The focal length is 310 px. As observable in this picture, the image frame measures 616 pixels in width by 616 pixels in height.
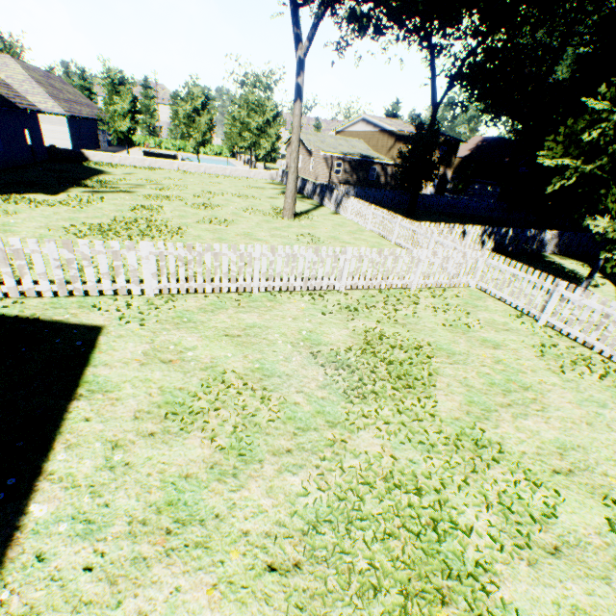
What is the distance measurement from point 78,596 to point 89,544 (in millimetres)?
391

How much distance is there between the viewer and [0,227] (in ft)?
32.7

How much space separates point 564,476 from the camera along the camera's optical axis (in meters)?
4.20

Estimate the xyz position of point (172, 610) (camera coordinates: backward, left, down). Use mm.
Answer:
(-2539, 1115, 2495)

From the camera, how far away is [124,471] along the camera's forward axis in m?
3.51

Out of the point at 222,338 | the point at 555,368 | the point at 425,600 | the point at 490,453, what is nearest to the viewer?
the point at 425,600

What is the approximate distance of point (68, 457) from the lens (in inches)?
140

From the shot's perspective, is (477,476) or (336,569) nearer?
(336,569)

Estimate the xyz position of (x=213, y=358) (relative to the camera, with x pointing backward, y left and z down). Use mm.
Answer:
(-5477, 1686, 898)

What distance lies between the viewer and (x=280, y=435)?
4.21 m

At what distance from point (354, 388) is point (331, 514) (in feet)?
6.82

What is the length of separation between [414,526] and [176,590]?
2.41 m

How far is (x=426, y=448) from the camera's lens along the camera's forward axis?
171 inches

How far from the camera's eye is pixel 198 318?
21.7ft

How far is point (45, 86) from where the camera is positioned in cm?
3170

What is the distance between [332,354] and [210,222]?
10.2 metres

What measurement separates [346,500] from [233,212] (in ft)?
51.1

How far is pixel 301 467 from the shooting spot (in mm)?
3828

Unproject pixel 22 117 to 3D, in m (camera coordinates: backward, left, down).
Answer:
(-21.84, 20.24, -13.48)

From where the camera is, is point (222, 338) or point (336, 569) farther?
point (222, 338)

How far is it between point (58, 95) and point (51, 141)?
6.67 m

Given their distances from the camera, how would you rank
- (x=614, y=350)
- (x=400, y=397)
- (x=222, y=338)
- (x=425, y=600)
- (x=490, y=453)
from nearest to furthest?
(x=425, y=600), (x=490, y=453), (x=400, y=397), (x=222, y=338), (x=614, y=350)
